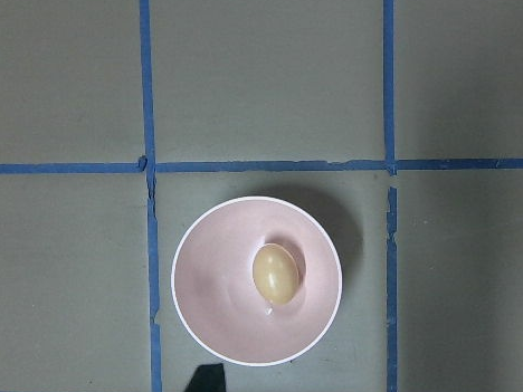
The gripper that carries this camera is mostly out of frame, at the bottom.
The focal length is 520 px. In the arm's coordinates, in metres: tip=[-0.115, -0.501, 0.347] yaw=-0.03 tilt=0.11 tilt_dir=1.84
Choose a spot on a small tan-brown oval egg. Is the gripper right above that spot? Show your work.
Small tan-brown oval egg: at (275, 273)
Where the gripper would land: (367, 246)
Offset right in the image: about -0.086 m
Offset up in the image: about -0.020 m
Image right, in the arm's axes = (cos(yaw), sin(yaw)) = (cos(-0.03), sin(-0.03)) = (1.000, -0.030)
Image up, in the arm's axes = (-sin(yaw), cos(yaw)) = (0.030, 1.000)
Move = offset right * image right + offset up * image up = -0.086 * (1.000, -0.030) + (-0.020) * (0.030, 1.000) = (-0.087, -0.017) m
Target = tip + move = (-0.115, -0.501) + (-0.087, -0.017) = (-0.202, -0.518) m
Distance to move = sqrt((-0.087)^2 + (-0.017)^2) = 0.089 m
Lined up (within 0.02 m)? 0.089 >= 0.02, so no
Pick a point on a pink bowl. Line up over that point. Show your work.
Pink bowl: at (222, 311)
Where the gripper would land: (367, 246)
Offset right in the image: about -0.138 m
Offset up in the image: about -0.056 m
Image right, in the arm's axes = (cos(yaw), sin(yaw)) = (cos(-0.03), sin(-0.03)) = (1.000, -0.030)
Image up, in the arm's axes = (-sin(yaw), cos(yaw)) = (0.030, 1.000)
Move = offset right * image right + offset up * image up = -0.138 * (1.000, -0.030) + (-0.056) * (0.030, 1.000) = (-0.140, -0.052) m
Target = tip + move = (-0.115, -0.501) + (-0.140, -0.052) = (-0.255, -0.553) m
Distance to move = sqrt((-0.140)^2 + (-0.052)^2) = 0.149 m
Lined up before the move (within 0.02 m)? 0.149 >= 0.02, so no
